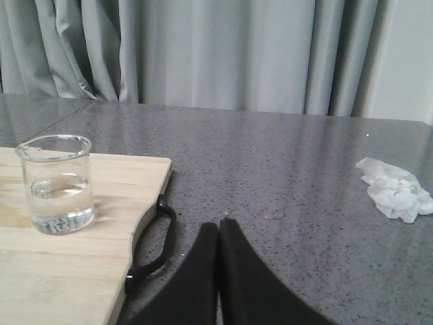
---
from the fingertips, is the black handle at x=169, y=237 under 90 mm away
no

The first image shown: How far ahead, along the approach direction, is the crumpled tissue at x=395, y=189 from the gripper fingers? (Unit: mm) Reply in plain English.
Something like 205 mm.

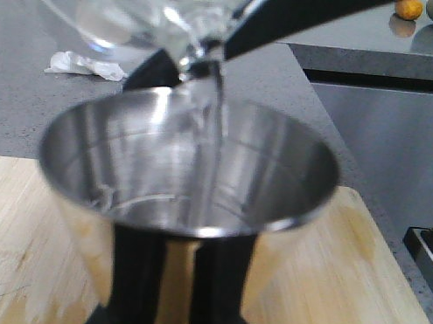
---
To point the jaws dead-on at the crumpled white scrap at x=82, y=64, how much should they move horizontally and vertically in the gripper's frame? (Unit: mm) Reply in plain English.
Shift 88 mm to the left and 36 mm up.

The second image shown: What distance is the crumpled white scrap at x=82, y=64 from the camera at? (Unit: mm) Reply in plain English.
492 mm.

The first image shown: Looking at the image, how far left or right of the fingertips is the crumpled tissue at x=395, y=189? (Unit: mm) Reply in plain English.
About 182 mm to the right.

